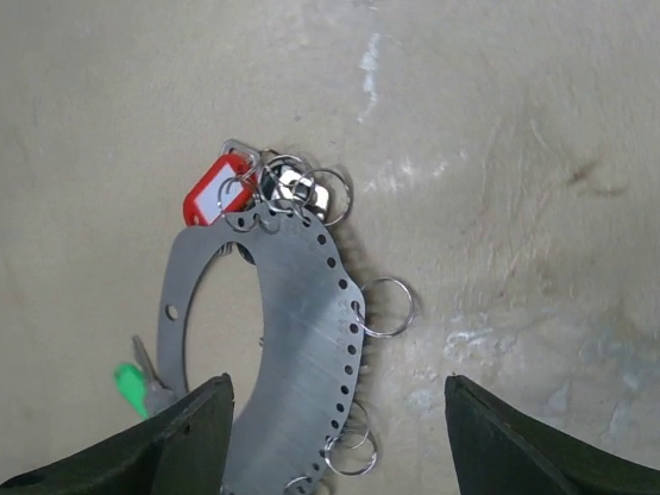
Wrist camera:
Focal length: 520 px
1. To centre the red-tagged key at (201, 211) in view, should the wrist camera pan right or left?
[A] left [B] right
A
2. Taking max over x of the image's centre point and the red-tagged key at (201, 211), which would be picked, the centre or the object?
[A] the object [B] the centre
B
